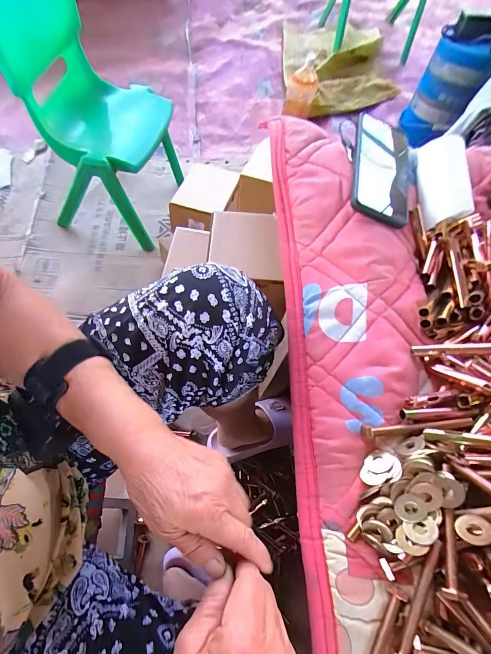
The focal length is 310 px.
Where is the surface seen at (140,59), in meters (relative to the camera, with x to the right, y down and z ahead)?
(-0.362, -0.846, 1.192)

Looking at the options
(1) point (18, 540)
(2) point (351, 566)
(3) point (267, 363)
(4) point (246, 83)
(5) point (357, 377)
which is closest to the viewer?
(1) point (18, 540)

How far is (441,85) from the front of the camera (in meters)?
1.259

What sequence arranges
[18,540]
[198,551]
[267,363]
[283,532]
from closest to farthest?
[198,551]
[18,540]
[267,363]
[283,532]

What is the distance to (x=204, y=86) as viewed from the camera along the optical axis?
1281mm

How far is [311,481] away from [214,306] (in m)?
0.200

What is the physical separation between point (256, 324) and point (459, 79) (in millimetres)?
1355

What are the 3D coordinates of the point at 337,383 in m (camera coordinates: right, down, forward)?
(0.095, 0.067, 0.332)

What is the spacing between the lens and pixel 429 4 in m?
1.704

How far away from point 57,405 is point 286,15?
6.234 feet

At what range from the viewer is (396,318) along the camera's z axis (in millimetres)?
365

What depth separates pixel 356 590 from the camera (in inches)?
9.41

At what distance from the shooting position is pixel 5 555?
207mm

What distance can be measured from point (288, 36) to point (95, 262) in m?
1.210

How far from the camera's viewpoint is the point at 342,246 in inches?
15.80

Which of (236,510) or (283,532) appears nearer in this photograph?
(236,510)

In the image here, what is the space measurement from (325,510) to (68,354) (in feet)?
0.903

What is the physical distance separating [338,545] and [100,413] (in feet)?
0.796

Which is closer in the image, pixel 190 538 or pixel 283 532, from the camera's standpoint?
pixel 190 538

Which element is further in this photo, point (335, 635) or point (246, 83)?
point (246, 83)

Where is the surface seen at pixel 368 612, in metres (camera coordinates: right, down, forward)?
(0.104, 0.245, 0.231)

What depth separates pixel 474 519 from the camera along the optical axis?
24.6cm

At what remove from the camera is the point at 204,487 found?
0.664 ft
